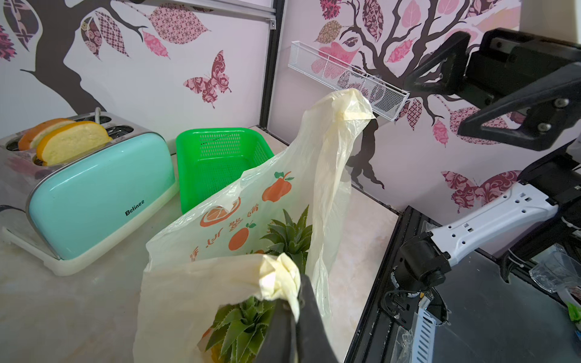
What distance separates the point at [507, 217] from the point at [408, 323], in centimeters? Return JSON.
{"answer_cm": 27.4}

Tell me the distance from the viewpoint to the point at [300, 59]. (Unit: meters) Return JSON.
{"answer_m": 0.794}

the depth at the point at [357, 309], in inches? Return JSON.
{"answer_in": 17.6}

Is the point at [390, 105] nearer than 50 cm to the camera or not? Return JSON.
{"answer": false}

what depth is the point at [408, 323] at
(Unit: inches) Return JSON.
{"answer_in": 17.1}

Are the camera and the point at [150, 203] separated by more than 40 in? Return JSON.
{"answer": false}

